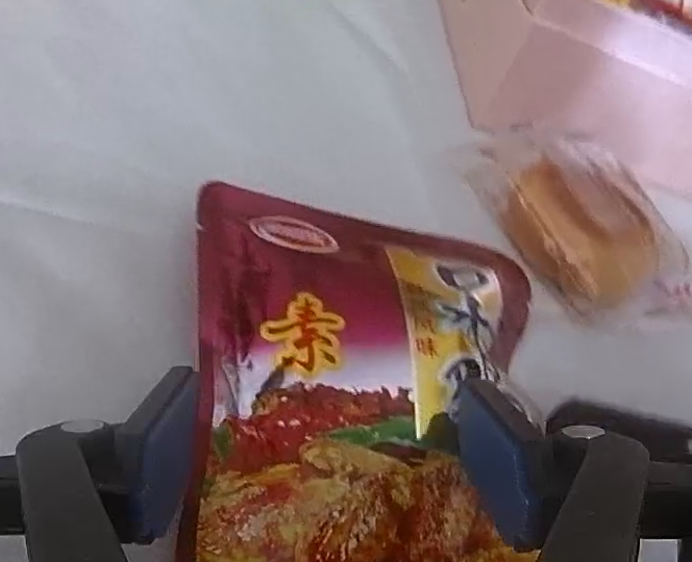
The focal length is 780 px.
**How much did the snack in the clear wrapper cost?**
I can't tell its price from the photo.

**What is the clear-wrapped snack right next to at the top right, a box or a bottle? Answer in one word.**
Box

**Hey, which is nearer the camera, the point at 374,246 or the red pouch at pixel 316,342?**
The red pouch at pixel 316,342

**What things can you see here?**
Food pouch, clear-wrapped snack, pink box, dark object, gripper jaws, white surface

